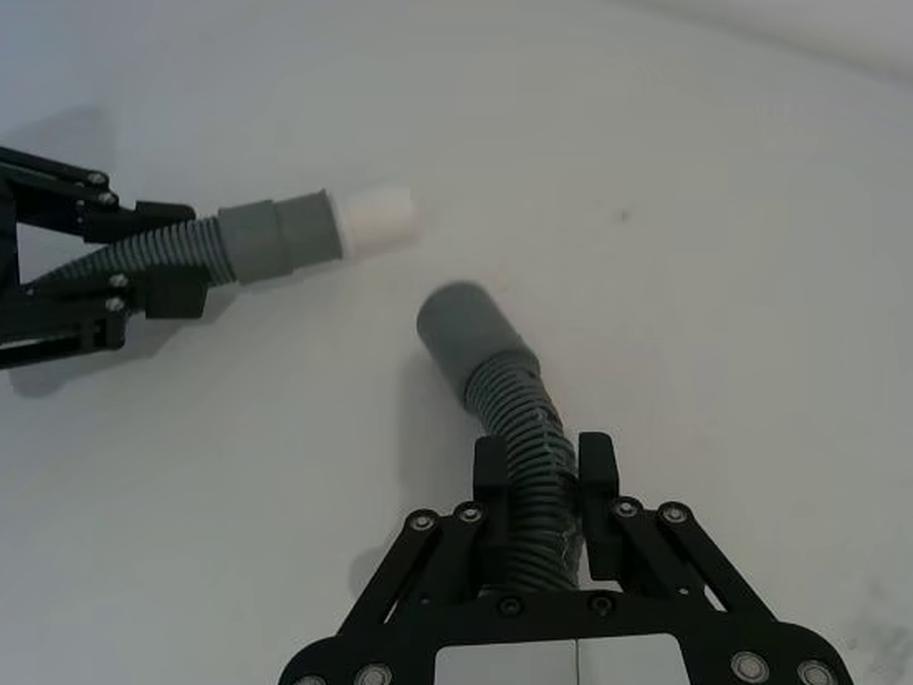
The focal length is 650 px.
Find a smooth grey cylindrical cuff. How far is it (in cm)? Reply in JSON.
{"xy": [462, 326], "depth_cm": 18.0}
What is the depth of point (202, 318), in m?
0.202
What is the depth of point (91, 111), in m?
0.246
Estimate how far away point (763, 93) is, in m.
0.244
